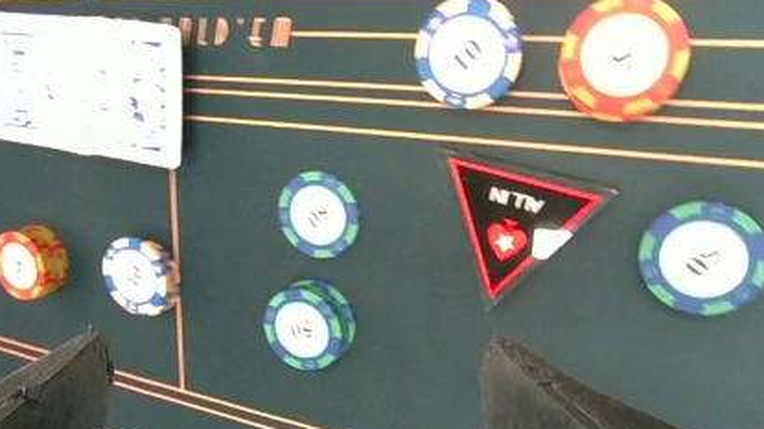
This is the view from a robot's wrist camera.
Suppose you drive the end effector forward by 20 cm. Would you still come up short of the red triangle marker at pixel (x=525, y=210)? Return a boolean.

False

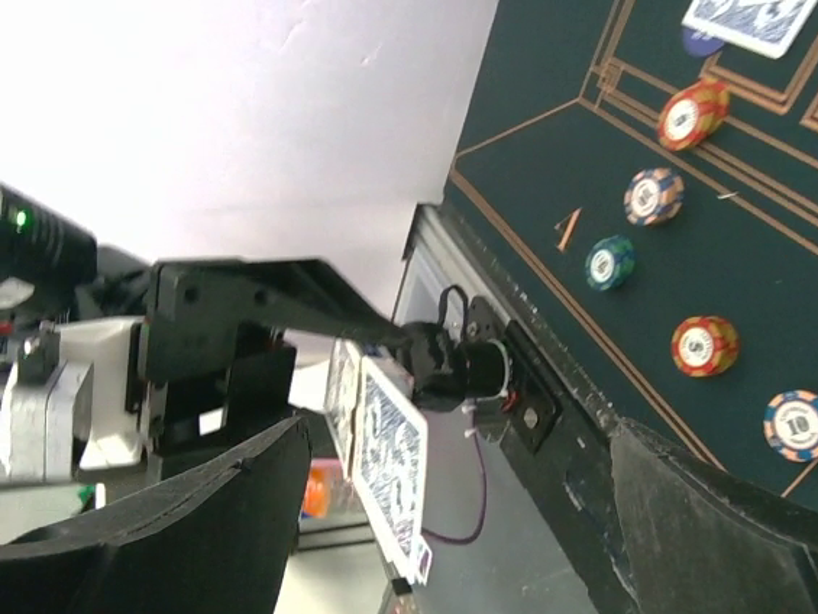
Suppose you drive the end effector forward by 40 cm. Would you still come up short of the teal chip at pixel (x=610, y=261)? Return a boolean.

False

